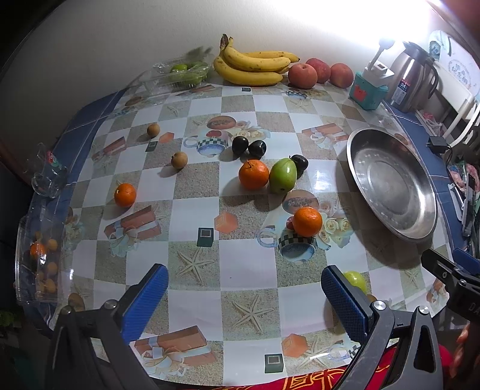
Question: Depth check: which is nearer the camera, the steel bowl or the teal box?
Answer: steel bowl

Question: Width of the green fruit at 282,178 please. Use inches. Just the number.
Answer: 1.4

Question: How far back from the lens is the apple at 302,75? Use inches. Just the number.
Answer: 13.1

